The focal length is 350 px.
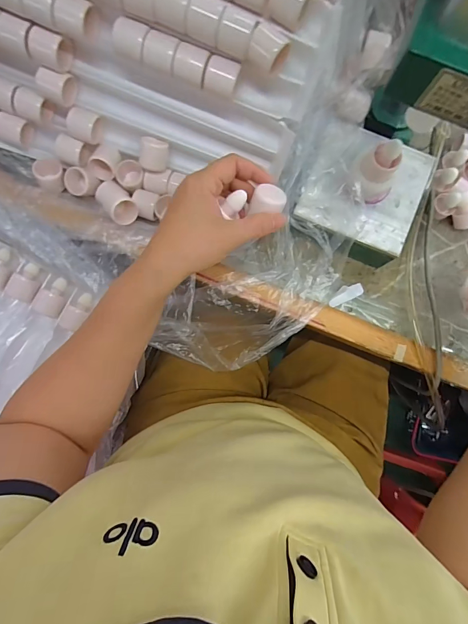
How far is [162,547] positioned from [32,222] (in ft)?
1.123

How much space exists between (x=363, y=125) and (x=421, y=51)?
223 mm

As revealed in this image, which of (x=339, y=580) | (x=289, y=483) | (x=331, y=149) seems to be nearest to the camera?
(x=339, y=580)

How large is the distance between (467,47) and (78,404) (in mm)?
349

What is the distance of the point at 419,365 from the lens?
388 mm

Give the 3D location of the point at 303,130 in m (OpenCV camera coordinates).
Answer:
(0.071, -0.185, 0.354)

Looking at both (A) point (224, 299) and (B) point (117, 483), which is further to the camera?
(A) point (224, 299)

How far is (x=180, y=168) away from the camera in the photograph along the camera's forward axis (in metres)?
0.397

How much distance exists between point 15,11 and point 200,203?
23.9 cm

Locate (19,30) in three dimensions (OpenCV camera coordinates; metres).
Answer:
(-0.192, -0.252, 0.311)

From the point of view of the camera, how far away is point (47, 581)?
0.153 meters

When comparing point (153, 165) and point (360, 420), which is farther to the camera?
point (360, 420)

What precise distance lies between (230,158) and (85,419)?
0.849 ft

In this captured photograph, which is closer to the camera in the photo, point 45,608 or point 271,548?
point 45,608

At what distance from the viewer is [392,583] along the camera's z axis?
21.0cm

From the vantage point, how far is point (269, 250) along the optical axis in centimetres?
40.9

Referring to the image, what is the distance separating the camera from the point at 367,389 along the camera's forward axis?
1.597ft

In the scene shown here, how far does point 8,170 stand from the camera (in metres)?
0.397

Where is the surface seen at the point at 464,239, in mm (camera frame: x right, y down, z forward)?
(282, -89, 424)

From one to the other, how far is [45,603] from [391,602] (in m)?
0.183

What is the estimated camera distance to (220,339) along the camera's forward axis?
1.389 feet

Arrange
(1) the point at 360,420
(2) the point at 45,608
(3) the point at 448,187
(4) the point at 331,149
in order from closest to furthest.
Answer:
1. (2) the point at 45,608
2. (4) the point at 331,149
3. (3) the point at 448,187
4. (1) the point at 360,420

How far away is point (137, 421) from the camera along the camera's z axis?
0.451 m
